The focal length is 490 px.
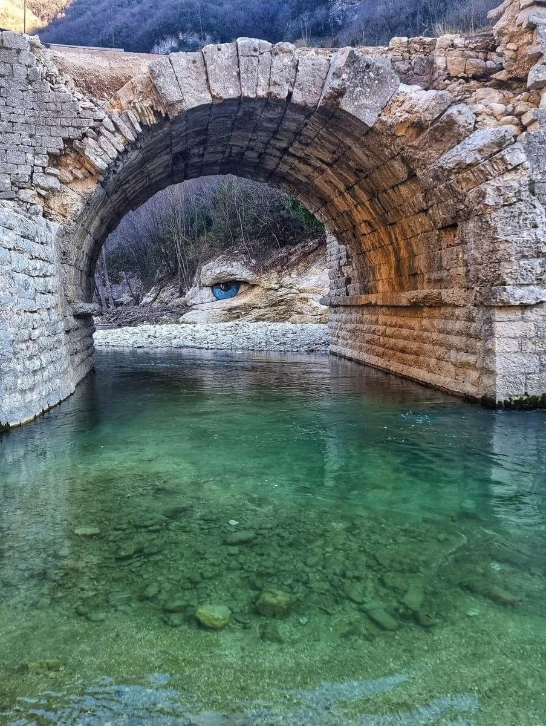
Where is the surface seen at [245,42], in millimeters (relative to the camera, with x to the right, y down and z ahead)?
(-363, -4277, 6508)

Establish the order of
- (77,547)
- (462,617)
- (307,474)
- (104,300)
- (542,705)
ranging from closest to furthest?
(542,705) → (462,617) → (77,547) → (307,474) → (104,300)

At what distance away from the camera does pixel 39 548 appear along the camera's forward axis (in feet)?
8.89

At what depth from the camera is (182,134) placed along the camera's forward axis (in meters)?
7.62

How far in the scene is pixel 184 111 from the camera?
6.66 meters

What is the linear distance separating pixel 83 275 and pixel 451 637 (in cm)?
865

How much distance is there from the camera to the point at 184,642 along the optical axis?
195 cm

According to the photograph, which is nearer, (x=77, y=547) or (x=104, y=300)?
(x=77, y=547)

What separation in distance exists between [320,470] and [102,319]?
85.2 ft

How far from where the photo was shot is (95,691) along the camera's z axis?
1.70 m

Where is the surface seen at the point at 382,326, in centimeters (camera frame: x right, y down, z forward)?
(223, -74, 991)

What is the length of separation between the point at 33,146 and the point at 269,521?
6.13 m

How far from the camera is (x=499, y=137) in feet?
19.2

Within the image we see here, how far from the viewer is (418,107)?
6473 mm

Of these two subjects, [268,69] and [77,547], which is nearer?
[77,547]

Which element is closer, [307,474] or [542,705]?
[542,705]

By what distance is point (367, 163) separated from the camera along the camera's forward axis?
7.77 metres

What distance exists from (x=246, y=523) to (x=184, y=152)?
24.8 feet

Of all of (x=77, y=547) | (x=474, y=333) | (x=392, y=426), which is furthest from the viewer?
(x=474, y=333)

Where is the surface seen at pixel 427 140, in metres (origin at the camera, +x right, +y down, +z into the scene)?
(2.08, -3.00, 6.57)

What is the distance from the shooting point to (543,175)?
230 inches

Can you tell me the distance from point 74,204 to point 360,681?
683 cm

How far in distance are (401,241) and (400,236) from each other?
95 mm
